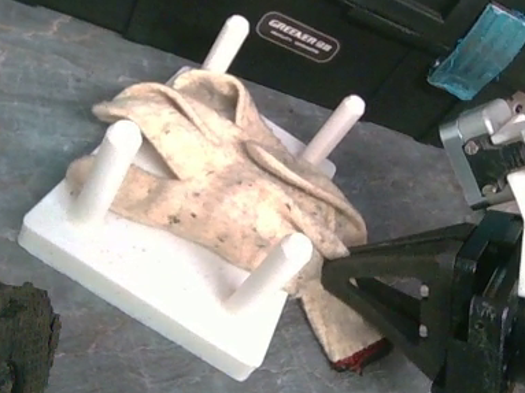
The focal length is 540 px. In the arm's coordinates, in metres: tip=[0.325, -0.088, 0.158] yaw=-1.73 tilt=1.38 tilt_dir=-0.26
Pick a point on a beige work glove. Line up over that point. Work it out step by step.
Beige work glove: pixel (235, 193)
Going straight down, the gripper lands: below the image
Error right in the image ≈ 0.011 m
Error up in the image ≈ 0.150 m
Image right, in the arm's axes = (cos(yaw), sin(yaw)) = (cos(-1.73), sin(-1.73)) = (-0.159, -0.987)
Image up, in the arm's axes = (-sin(yaw), cos(yaw)) = (0.987, -0.159)
Move = error right · image right + error up · image up = 0.011 · (-0.159, -0.987) + 0.150 · (0.987, -0.159) = (0.146, -0.035) m
New position = tip + move = (0.325, -0.088) + (0.146, -0.035) = (0.471, -0.123) m
Length of the move = √(0.146² + (-0.035)²) = 0.150 m
Already lined up (within 0.02 m)? 0.150 ≥ 0.02, so no
